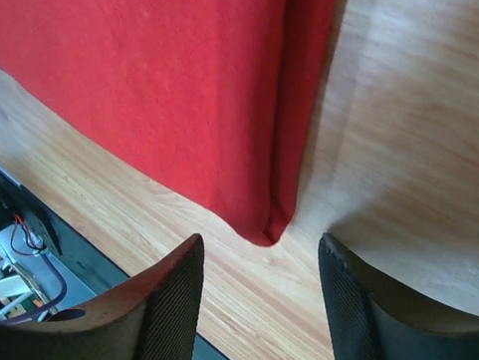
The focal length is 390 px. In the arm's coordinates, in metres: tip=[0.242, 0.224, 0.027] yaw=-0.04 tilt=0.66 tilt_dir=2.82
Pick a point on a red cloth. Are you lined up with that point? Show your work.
Red cloth: at (180, 61)
Going straight down, the gripper lands at: (266, 240)
Gap right in the picture ≈ -0.034 m
Gap up in the picture ≈ 0.064 m
Picture right, in the arm's axes = (cos(yaw), sin(yaw)) = (cos(-0.04), sin(-0.04)) = (0.999, -0.040)
Picture up, in the arm's axes = (-sin(yaw), cos(yaw)) = (0.040, 0.999)
Move = gap right × picture right + gap up × picture up = -0.034 × (0.999, -0.040) + 0.064 × (0.040, 0.999) = (-0.031, 0.065) m
Target = tip + move = (0.242, 0.224) + (-0.031, 0.065) = (0.211, 0.289) m
Length of the move = √((-0.031)² + 0.065²) = 0.072 m
Lined up (within 0.02 m)? 0.072 ≥ 0.02, so no
